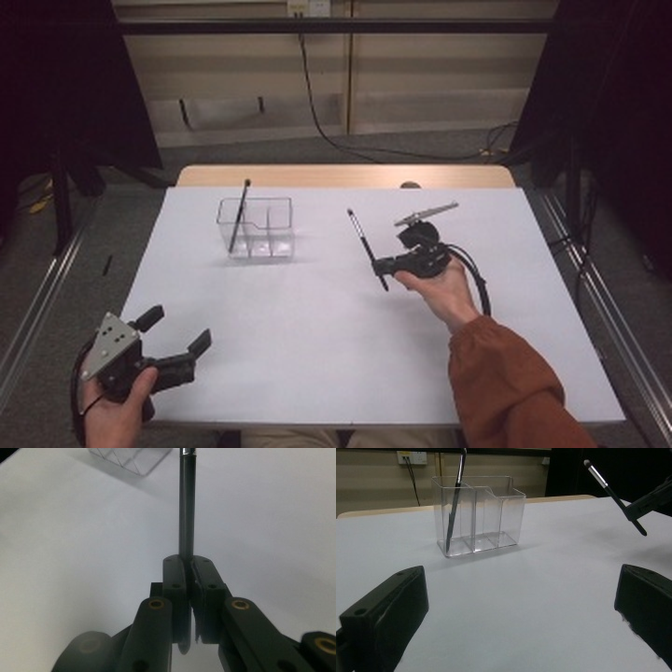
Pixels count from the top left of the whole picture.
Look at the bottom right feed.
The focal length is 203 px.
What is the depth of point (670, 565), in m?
0.341
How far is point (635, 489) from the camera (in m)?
1.179
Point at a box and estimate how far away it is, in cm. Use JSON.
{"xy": [478, 513], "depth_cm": 27.8}
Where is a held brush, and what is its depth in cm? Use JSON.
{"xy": [613, 494], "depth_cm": 32.1}
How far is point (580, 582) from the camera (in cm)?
27.9
